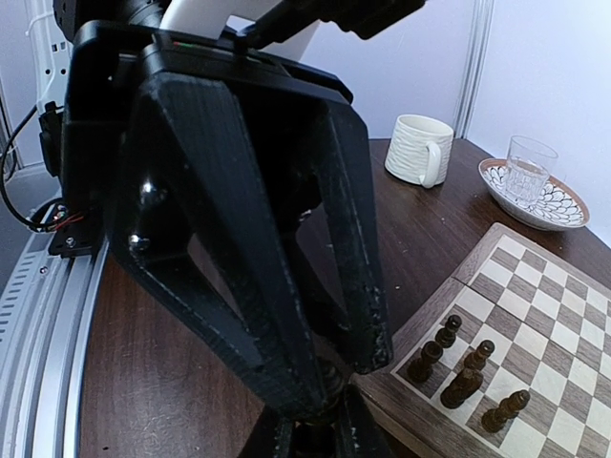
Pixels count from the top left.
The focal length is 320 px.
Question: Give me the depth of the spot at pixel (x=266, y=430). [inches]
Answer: From the viewpoint of this photo, the spot at pixel (x=266, y=430) is 2.5 in away.

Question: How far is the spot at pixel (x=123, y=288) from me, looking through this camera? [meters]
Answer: The camera sees the spot at pixel (x=123, y=288) at a depth of 0.273 m.

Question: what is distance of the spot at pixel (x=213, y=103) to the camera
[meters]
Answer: From the viewpoint of this photo, the spot at pixel (x=213, y=103) is 0.063 m away.

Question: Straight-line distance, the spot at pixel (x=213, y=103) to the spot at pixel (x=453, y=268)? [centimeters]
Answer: The spot at pixel (x=213, y=103) and the spot at pixel (x=453, y=268) are 32.5 cm apart.

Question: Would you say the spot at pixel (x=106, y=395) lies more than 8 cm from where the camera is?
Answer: yep

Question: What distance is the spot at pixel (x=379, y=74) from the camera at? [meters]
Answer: The spot at pixel (x=379, y=74) has a depth from the camera of 0.606 m.

